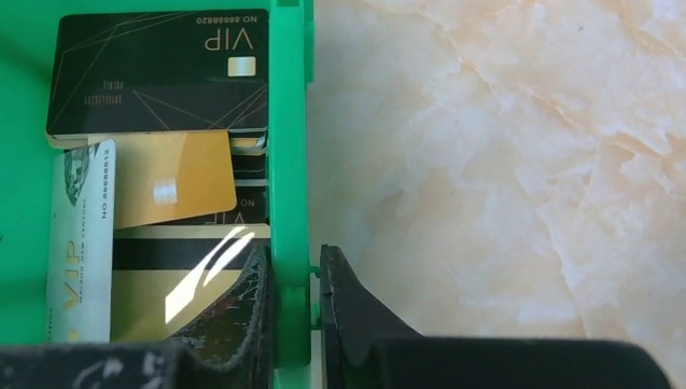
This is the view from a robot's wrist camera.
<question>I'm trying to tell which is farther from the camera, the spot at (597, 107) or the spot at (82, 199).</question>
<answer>spot at (597, 107)</answer>
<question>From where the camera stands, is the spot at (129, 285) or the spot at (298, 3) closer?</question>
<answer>spot at (298, 3)</answer>
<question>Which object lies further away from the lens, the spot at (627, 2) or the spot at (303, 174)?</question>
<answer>spot at (627, 2)</answer>
